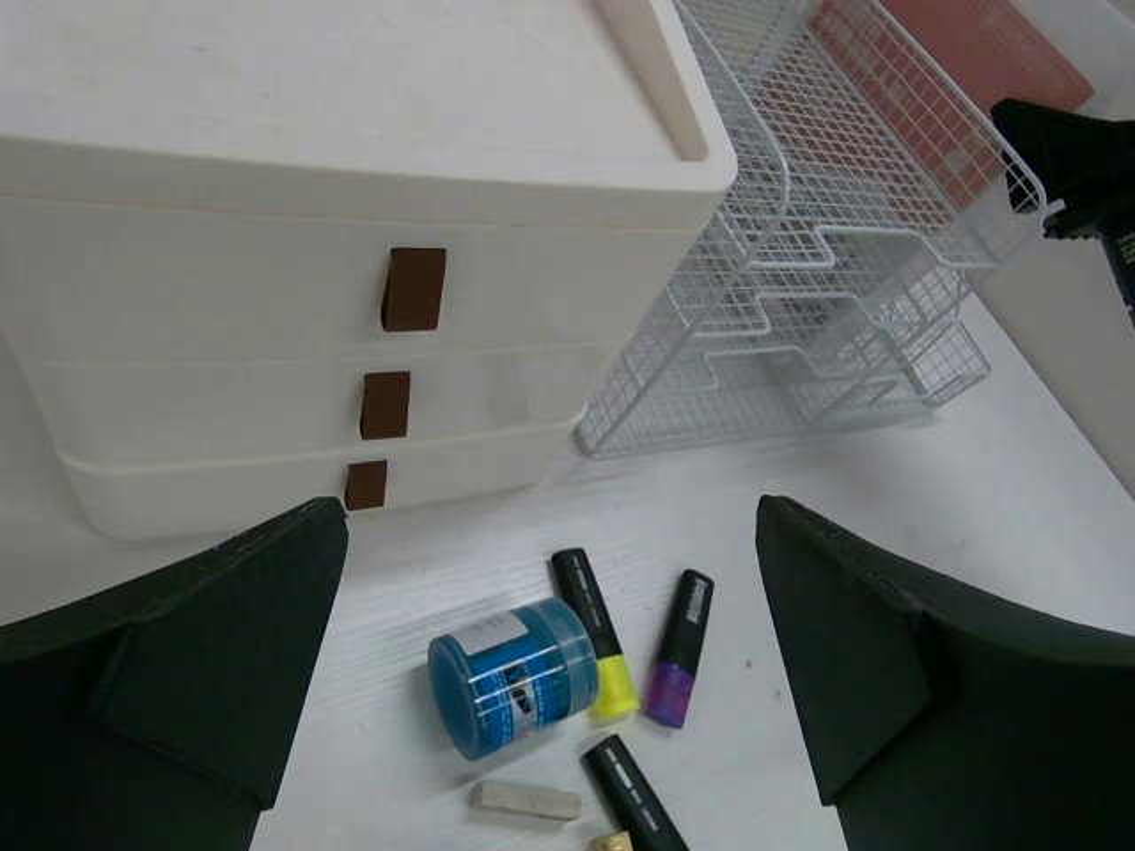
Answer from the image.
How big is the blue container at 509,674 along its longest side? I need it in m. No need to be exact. Roughly 0.09m.
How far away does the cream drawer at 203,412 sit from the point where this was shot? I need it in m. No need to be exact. Roughly 0.29m.
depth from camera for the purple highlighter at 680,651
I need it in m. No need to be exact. Roughly 0.43m.
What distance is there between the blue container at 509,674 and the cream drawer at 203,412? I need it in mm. Roughly 184mm.
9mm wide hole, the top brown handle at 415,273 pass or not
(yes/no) No.
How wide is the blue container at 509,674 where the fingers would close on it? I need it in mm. Roughly 60mm.
